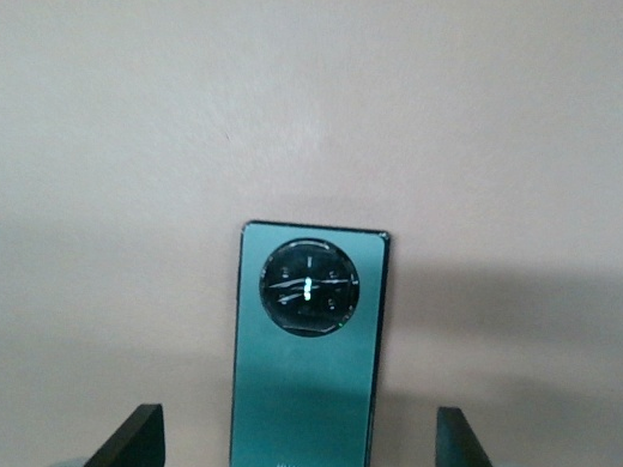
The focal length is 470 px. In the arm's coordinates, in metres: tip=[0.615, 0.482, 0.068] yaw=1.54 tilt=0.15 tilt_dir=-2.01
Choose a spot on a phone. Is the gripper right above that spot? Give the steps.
Phone: pixel (312, 280)
Spot straight below the gripper: (327, 367)
Gap right in the picture ≈ -0.007 m
Gap up in the picture ≈ 0.042 m
Picture right, in the arm's axes = (cos(yaw), sin(yaw)) = (cos(1.54), sin(1.54)) = (0.031, 1.000)
Picture up, in the arm's axes = (-sin(yaw), cos(yaw)) = (-1.000, 0.031)
Move = gap right × picture right + gap up × picture up = -0.007 × (0.031, 1.000) + 0.042 × (-1.000, 0.031) = (-0.042, -0.006) m
New position = tip + move = (0.615, 0.482) + (-0.042, -0.006) = (0.573, 0.476) m
Distance to move = √((-0.042)² + (-0.006)²) = 0.042 m
Lined up (within 0.02 m)? 0.042 ≥ 0.02, so no
